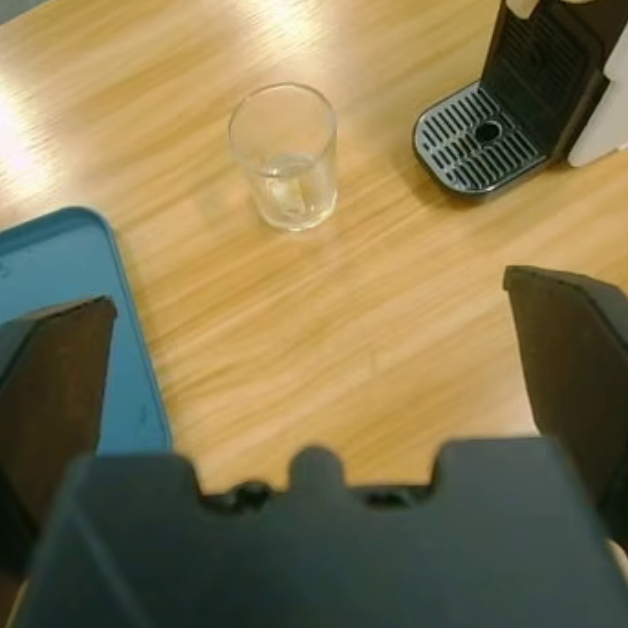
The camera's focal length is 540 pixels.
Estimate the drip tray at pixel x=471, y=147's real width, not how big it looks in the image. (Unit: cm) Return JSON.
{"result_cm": 8}
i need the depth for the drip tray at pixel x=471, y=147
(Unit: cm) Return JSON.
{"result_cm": 40}
